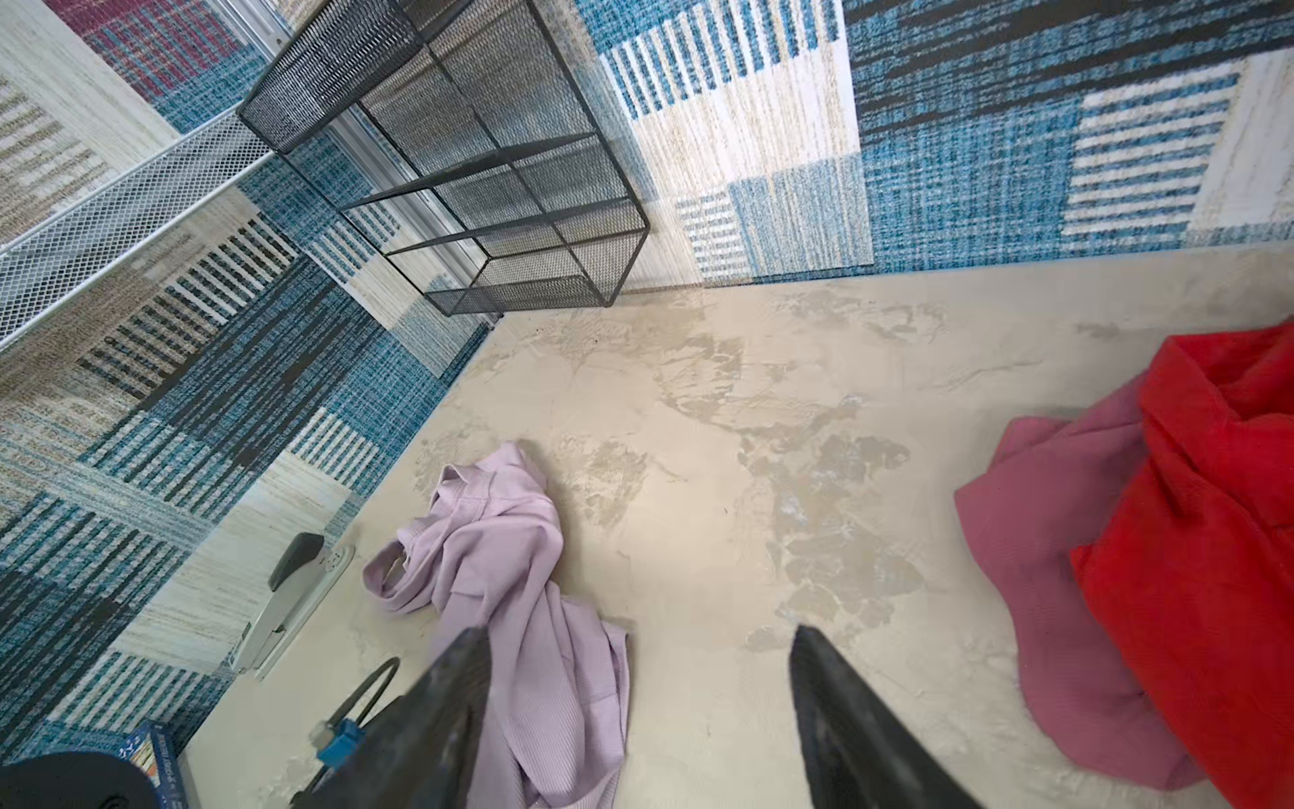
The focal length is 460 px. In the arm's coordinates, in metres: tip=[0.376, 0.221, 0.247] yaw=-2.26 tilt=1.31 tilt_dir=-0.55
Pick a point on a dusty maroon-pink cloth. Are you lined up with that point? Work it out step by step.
Dusty maroon-pink cloth: pixel (1035, 510)
Going straight down, the gripper lands at: (834, 805)
Offset right in the image ≈ 0.139 m
Offset up in the image ≈ 0.097 m
Image right, in the arm's axes = (cos(yaw), sin(yaw)) = (cos(-2.26), sin(-2.26)) = (-0.636, -0.772)
Image up, in the arm's axes = (-sin(yaw), cos(yaw)) = (0.772, -0.636)
Move = offset right × image right + offset up × image up = 0.139 × (-0.636, -0.772) + 0.097 × (0.772, -0.636) = (-0.014, -0.169) m
New position = tip + move = (0.376, 0.221) + (-0.014, -0.169) = (0.362, 0.052) m
Length of the move = √((-0.014)² + (-0.169)²) = 0.170 m
Lined up (within 0.02 m)? 0.170 ≥ 0.02, so no
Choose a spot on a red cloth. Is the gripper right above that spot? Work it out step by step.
Red cloth: pixel (1179, 577)
Going straight down, the gripper lands at: (834, 805)
Offset right in the image ≈ 0.153 m
Offset up in the image ≈ 0.043 m
Image right, in the arm's axes = (cos(yaw), sin(yaw)) = (cos(-2.26), sin(-2.26)) = (-0.636, -0.772)
Image up, in the arm's axes = (-sin(yaw), cos(yaw)) = (0.772, -0.636)
Move = offset right × image right + offset up × image up = 0.153 × (-0.636, -0.772) + 0.043 × (0.772, -0.636) = (-0.064, -0.145) m
New position = tip + move = (0.376, 0.221) + (-0.064, -0.145) = (0.312, 0.076) m
Length of the move = √((-0.064)² + (-0.145)²) = 0.158 m
Lined up (within 0.02 m)? 0.158 ≥ 0.02, so no
